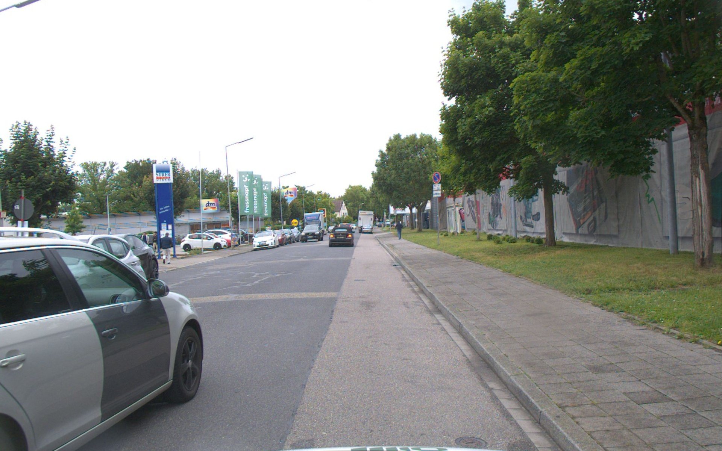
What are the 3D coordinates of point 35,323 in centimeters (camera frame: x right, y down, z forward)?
(-180, 53, 330)

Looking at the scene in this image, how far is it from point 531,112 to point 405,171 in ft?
164

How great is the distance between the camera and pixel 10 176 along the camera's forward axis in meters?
26.7

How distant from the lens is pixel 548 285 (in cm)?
1169

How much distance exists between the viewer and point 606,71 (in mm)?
11779

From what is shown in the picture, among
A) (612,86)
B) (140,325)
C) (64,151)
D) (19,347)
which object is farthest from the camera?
(64,151)

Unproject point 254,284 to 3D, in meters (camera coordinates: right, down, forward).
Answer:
(-2.98, 1.58, 16.03)

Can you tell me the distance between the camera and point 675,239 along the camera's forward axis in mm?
15704

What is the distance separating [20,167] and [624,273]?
24.8 meters

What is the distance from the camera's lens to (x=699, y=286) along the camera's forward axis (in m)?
9.95

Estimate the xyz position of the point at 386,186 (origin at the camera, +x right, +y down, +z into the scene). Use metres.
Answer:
(2.08, -3.54, 64.70)

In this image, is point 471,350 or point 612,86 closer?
point 471,350

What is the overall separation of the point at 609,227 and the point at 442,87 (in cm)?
769

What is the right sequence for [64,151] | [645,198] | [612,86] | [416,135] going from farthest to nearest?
[416,135], [64,151], [645,198], [612,86]

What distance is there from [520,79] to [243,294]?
761 centimetres

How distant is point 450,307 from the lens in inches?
402

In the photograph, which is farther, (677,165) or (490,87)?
(490,87)

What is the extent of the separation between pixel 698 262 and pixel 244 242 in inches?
2083

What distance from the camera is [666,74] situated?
12976 mm

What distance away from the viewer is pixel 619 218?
21.0 m

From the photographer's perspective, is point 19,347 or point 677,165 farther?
point 677,165

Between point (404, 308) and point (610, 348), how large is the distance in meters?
5.05

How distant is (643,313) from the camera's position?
799cm
